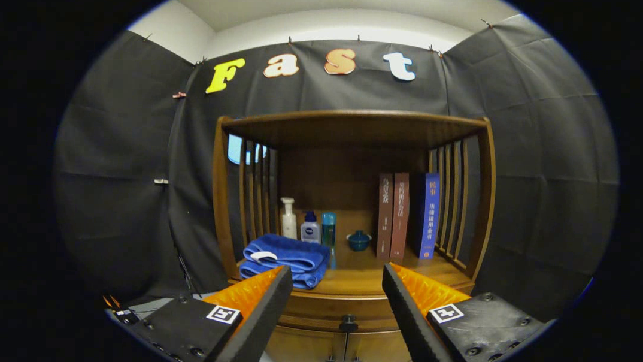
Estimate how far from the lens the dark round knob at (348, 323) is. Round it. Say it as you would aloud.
Twenty-six centimetres.
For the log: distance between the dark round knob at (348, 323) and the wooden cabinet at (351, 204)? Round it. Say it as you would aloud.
Forty-five centimetres.
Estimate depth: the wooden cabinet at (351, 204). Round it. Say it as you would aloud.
Sixty-six centimetres.
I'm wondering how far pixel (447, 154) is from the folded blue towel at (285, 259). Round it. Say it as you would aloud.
Fifty-two centimetres.
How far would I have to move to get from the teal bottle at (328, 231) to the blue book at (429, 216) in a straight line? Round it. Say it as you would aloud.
Twenty-eight centimetres.
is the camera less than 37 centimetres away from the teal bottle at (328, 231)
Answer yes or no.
No.
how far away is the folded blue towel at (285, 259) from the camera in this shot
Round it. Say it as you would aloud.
Thirty-eight centimetres.
